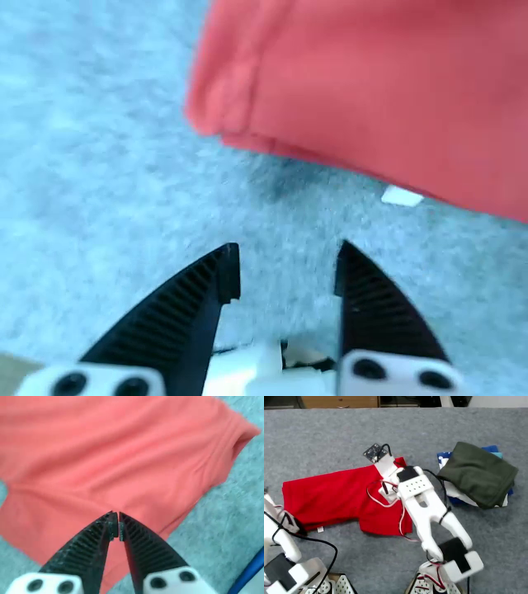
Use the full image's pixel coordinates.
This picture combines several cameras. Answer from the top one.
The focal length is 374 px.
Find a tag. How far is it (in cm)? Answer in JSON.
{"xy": [402, 195], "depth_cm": 15.8}
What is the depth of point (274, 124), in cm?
13.6
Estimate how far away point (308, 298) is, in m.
0.20
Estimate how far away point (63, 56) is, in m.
0.12
